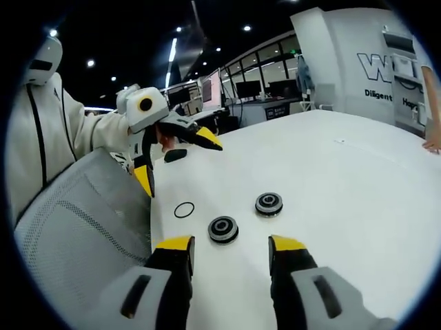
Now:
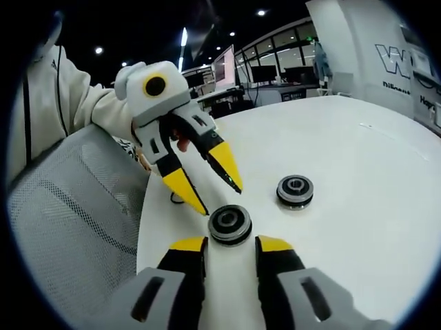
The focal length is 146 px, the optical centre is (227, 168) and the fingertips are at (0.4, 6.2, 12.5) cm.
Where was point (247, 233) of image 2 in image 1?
[235, 234]
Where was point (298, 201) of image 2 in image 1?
[270, 211]
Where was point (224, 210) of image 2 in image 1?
[218, 219]
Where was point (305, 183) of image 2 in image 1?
[276, 198]
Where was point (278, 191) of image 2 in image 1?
[256, 205]
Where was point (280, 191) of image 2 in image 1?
[257, 205]
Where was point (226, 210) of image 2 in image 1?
[220, 219]
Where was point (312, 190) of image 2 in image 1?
[281, 203]
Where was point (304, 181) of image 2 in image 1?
[275, 197]
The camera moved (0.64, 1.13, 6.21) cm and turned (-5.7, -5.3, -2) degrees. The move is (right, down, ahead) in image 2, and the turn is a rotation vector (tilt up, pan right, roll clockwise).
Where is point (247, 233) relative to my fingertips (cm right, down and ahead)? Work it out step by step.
Match in image 1: (235, 234)
Lens distortion: too large to triangulate
Depth by eye ~ 12.2 cm
Right of the camera ~ 1.8 cm
Down from the camera ~ 5.8 cm
From the fingertips = (right, down, depth) - fingertips = (1.8, 5.8, 12.2) - (0.4, 6.2, 12.5) = (1.4, -0.4, -0.3) cm
Between the fingers? yes
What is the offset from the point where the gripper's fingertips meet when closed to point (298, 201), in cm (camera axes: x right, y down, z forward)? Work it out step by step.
Match in image 1: (270, 211)
Lens distortion: too large to triangulate
Depth by eye ~ 13.2 cm
Right of the camera ~ 7.1 cm
Down from the camera ~ 3.2 cm
From the fingertips = (right, down, depth) - fingertips = (7.1, 3.2, 13.2) - (0.4, 6.2, 12.5) = (6.7, -3.0, 0.7) cm
Between the fingers? no
